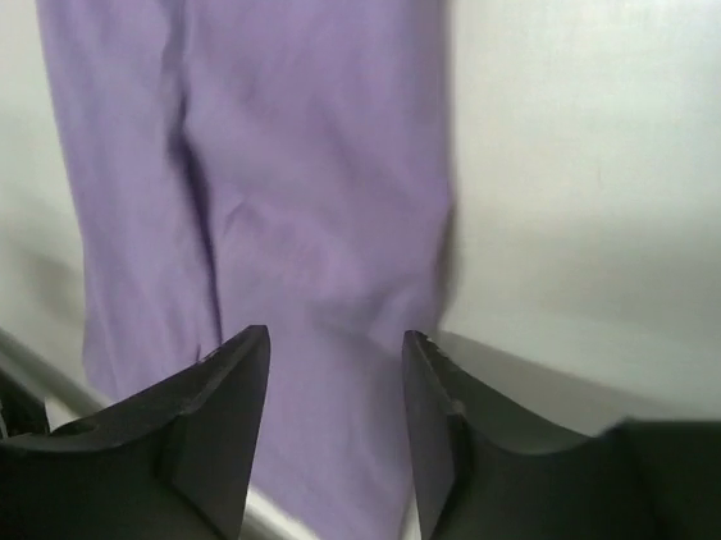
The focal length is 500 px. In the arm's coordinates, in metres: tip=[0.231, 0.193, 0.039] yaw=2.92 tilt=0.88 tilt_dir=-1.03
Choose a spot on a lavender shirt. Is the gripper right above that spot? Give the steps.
Lavender shirt: pixel (250, 118)
Going straight down, the gripper lands at: (387, 318)
Gap right in the image ≈ -0.060 m
Gap up in the image ≈ 0.064 m
Image right, in the arm's axes = (cos(yaw), sin(yaw)) = (cos(2.92), sin(2.92)) = (-0.976, 0.220)
Image up, in the arm's axes = (-sin(yaw), cos(yaw)) = (-0.220, -0.976)
Move = gap right * image right + gap up * image up = -0.060 * (-0.976, 0.220) + 0.064 * (-0.220, -0.976) = (0.044, -0.076) m
Goal = tip + move = (0.231, 0.193) + (0.044, -0.076) = (0.275, 0.117) m
Distance to move = sqrt(0.044^2 + (-0.076)^2) = 0.088 m
Lined up (within 0.02 m)? 0.088 >= 0.02, so no
